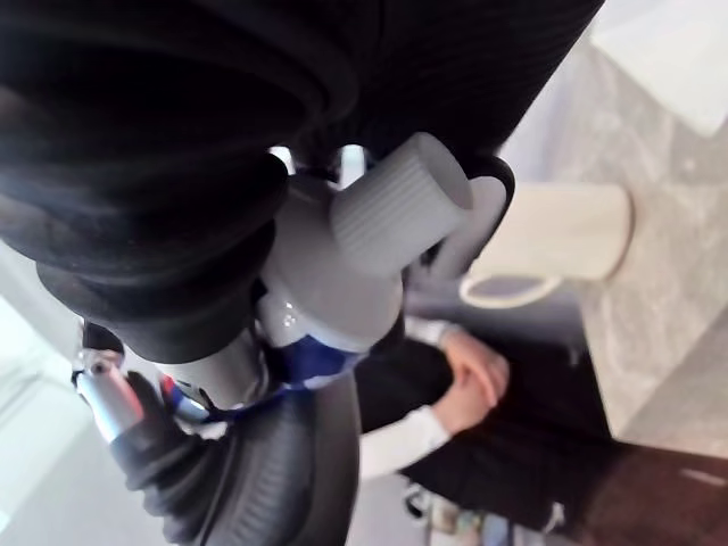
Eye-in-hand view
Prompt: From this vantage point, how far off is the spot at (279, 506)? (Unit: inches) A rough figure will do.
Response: approximately 5 inches

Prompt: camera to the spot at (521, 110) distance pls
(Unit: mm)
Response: approximately 94 millimetres

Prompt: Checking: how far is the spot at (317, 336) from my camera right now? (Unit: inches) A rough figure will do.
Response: approximately 3 inches

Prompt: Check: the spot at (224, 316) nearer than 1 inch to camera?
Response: nope

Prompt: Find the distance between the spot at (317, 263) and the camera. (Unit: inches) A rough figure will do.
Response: approximately 3 inches

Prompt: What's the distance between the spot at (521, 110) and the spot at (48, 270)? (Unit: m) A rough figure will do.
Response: approximately 0.12 metres

